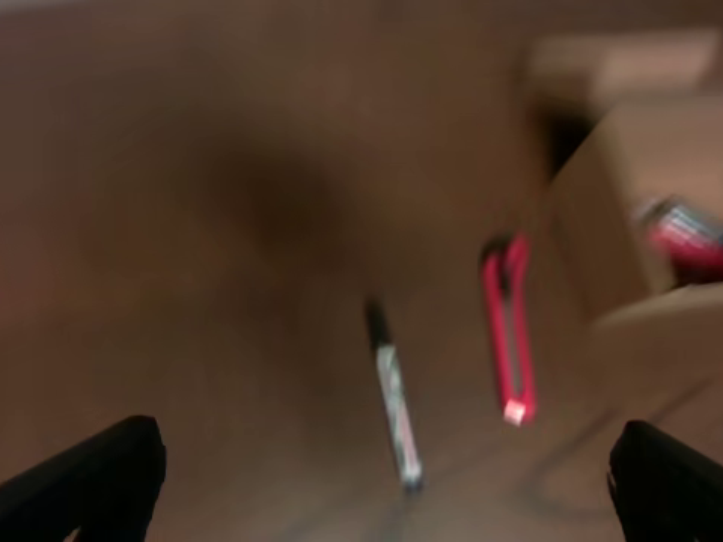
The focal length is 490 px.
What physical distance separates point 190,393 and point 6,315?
16.5 cm

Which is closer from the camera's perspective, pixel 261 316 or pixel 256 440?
pixel 256 440

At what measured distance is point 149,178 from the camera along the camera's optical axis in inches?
17.56

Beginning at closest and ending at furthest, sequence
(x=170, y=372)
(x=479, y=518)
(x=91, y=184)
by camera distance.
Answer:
(x=479, y=518), (x=170, y=372), (x=91, y=184)

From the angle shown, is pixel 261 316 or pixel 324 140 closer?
pixel 261 316

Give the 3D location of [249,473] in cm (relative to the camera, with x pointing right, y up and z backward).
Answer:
(-8.3, -15.0, -36.5)

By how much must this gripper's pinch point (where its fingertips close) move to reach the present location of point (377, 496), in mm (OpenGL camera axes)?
(8, -133, -267)

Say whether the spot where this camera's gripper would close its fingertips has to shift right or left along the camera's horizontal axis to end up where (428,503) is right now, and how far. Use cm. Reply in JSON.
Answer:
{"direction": "right", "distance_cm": 4.7}

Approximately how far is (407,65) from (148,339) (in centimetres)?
35.5

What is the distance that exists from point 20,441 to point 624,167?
48.6 cm

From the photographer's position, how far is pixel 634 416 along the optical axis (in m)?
0.38

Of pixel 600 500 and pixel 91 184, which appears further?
pixel 91 184

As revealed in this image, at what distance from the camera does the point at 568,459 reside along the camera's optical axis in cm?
37.2

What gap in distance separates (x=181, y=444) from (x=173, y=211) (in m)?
0.20

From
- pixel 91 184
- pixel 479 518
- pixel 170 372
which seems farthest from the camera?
pixel 91 184

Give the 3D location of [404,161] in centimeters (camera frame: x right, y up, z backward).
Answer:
(4.0, 10.2, -45.7)

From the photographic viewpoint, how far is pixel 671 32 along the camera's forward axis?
1.704ft

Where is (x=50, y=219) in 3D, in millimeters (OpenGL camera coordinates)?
(-268, 45, -431)

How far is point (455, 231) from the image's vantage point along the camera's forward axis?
435mm

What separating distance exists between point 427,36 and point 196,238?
313 mm

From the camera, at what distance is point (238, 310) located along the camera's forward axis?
40.6 centimetres

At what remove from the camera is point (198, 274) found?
1.365ft

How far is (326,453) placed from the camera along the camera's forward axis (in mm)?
370

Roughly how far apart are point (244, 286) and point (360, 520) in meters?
0.20

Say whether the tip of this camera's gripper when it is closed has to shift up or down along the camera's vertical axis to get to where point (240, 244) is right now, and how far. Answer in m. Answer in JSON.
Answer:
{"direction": "up", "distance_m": 0.056}

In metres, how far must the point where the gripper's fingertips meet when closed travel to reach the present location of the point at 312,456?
0.30

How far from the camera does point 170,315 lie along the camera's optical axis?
404mm
